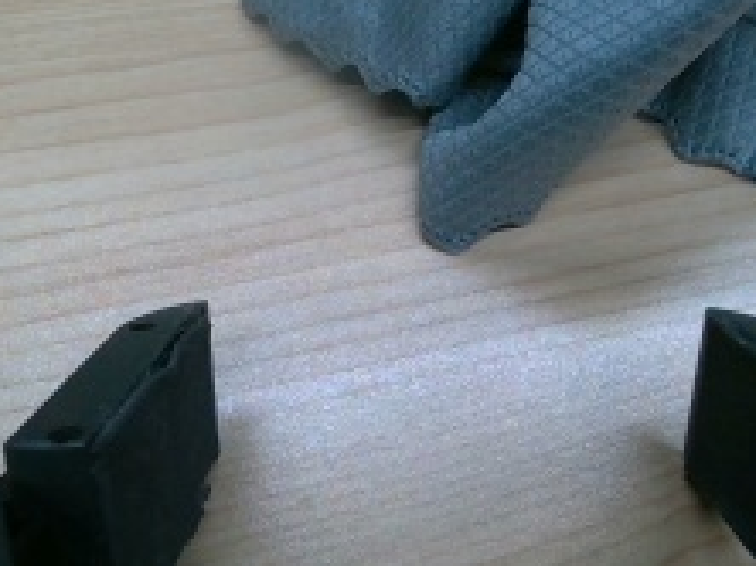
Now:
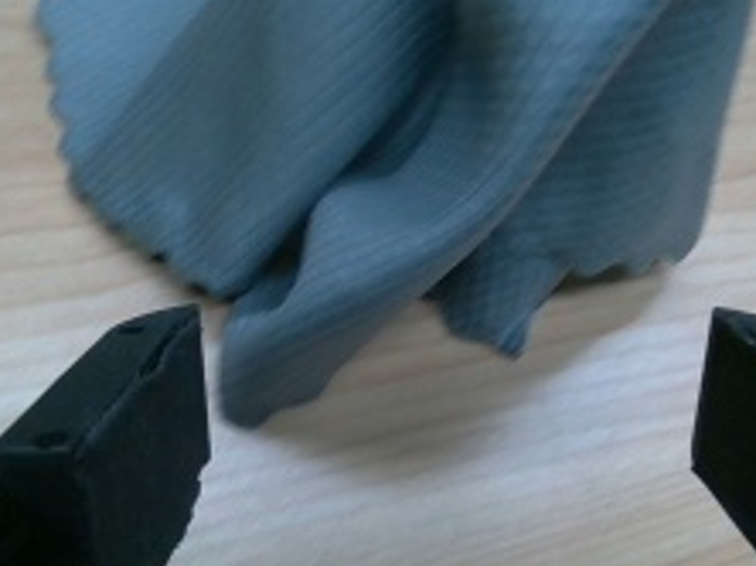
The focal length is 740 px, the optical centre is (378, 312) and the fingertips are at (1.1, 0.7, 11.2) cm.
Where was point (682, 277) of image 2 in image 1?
out of view
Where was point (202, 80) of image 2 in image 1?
out of view
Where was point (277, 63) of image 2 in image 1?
out of view
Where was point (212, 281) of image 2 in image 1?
[411, 87]
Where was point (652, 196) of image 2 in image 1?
out of view
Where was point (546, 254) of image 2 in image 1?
out of view
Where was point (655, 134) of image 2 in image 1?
out of view
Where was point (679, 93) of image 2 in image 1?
out of view
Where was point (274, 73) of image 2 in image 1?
out of view
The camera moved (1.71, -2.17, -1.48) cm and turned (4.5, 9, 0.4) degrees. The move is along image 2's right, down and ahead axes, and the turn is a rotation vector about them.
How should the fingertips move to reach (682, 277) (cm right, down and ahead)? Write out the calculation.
Same point in image 1: out of view, so can't triangulate
Depth by eye ≈ 17.3 cm
Right of the camera = (x − centre x) × depth / focal length = (682 − 378) × 17.3 / 740 = 7.1 cm
Down from the camera = (y − centre y) × depth / focal length = (277 − 312) × 17.3 / 740 = -0.8 cm
Offset = (right, down, depth) − fingertips = (7.1, -0.8, 17.3) − (1.1, 0.7, 11.2) = (6.0, -1.5, 6.1) cm
Between the fingers? no
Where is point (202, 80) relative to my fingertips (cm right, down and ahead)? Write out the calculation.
Same point in image 1: out of view, so can't triangulate
Depth by eye ≈ 14.2 cm
Right of the camera = (x − centre x) × depth / focal length = (202 − 378) × 14.2 / 740 = -3.4 cm
Down from the camera = (y − centre y) × depth / focal length = (80 − 312) × 14.2 / 740 = -4.5 cm
Offset = (right, down, depth) − fingertips = (-3.4, -4.5, 14.2) − (1.1, 0.7, 11.2) = (-4.5, -5.2, 3.0) cm
Between the fingers? no
